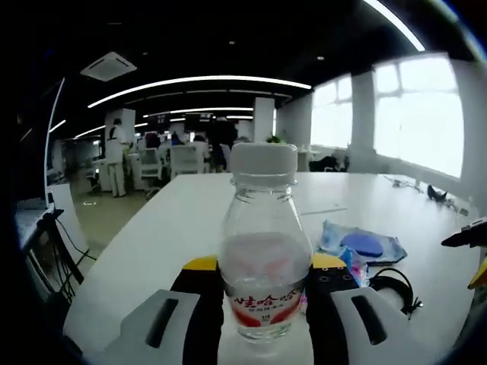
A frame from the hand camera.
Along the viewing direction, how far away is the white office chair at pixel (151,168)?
~239.0 cm
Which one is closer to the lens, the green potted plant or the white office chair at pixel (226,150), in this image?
the white office chair
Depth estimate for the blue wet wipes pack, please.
~27.5 cm
